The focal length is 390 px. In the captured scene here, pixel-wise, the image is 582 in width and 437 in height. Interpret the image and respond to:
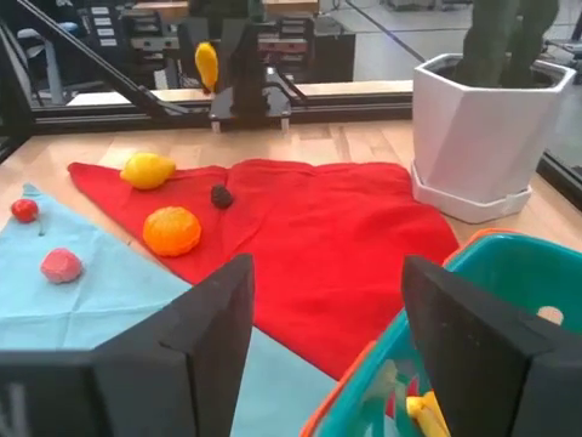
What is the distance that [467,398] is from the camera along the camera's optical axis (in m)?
0.076

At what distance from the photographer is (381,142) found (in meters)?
0.567

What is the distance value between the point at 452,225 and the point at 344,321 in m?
0.178

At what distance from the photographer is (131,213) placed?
16.80 inches

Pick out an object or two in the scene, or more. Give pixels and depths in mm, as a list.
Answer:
- lemon (148,170): 455 mm

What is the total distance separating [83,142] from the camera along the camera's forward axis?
589 millimetres

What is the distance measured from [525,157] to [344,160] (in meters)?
0.216

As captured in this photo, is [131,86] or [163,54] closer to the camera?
[163,54]

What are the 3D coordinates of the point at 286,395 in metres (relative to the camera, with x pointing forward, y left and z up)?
(0.261, 0.003, -0.117)

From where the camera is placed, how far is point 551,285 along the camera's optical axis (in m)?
0.252

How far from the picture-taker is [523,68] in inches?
13.85

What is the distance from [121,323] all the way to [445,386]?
286 mm

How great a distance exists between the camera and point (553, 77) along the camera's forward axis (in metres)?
0.362

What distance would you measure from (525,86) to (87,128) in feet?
1.947

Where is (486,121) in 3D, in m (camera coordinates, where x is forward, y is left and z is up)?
(0.346, -0.173, 0.085)

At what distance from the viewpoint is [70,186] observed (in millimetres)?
488

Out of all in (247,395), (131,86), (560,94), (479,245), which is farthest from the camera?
(131,86)

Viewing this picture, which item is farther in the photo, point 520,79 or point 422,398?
point 520,79
